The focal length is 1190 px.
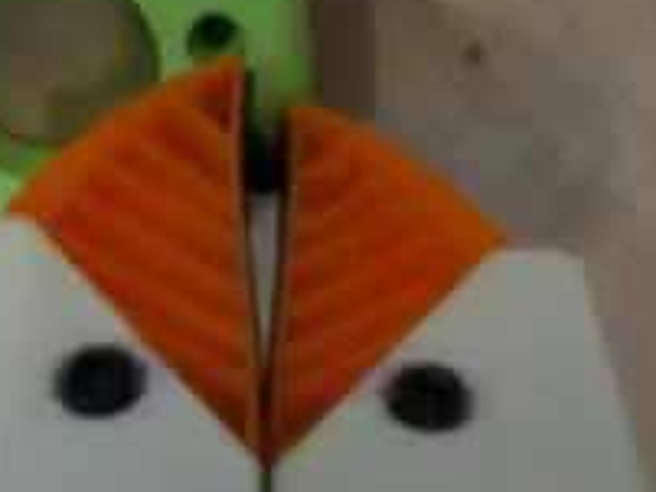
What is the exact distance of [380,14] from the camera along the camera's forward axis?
0.219m

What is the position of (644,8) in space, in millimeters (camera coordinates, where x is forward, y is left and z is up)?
(227, -59, 45)

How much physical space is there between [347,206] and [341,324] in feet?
0.068

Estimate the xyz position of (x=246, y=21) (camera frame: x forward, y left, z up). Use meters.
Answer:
(0.190, 0.013, 0.036)

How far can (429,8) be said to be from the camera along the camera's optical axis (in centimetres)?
22.0

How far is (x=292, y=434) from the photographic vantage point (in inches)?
5.82

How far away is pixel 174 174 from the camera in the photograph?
0.172 m

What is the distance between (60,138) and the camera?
0.215 m

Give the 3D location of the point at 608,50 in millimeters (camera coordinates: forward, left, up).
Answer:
(229, -53, 37)

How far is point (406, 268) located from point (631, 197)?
3.52 inches

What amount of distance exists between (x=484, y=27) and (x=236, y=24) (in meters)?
0.054

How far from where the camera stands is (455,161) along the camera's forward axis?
0.765ft

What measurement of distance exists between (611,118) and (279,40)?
7.6cm

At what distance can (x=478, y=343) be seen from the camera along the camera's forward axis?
0.158 metres

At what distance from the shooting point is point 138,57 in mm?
213

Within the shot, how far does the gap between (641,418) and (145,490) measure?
0.156 m

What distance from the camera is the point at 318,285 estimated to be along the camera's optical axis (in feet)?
0.547

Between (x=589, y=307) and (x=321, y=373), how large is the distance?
37mm
